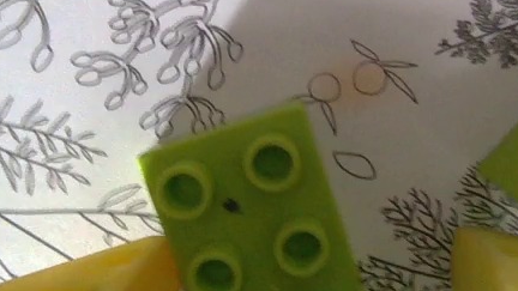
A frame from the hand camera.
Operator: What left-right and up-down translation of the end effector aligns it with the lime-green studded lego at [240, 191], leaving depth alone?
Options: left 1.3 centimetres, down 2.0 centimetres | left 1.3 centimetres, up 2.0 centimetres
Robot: left 1.3 centimetres, up 2.0 centimetres
